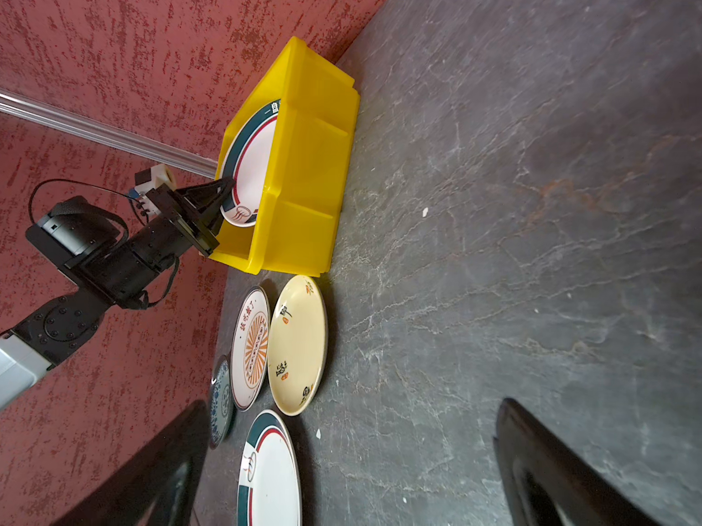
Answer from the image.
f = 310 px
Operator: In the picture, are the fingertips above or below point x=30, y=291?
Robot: below
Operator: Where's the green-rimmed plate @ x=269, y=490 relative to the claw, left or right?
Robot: left
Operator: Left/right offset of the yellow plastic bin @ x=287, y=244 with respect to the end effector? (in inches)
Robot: left 2.4 inches
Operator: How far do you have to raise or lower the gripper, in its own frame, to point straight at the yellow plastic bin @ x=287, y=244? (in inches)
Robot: down 2.4 inches
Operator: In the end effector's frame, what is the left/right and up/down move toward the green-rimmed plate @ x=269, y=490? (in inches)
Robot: left 3.7 inches and down 13.4 inches
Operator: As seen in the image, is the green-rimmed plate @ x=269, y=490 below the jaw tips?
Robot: yes
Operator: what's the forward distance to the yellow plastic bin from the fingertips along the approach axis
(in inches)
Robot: ~9.2 inches
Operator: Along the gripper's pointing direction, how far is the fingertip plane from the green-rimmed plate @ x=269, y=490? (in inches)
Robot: ~6.0 inches
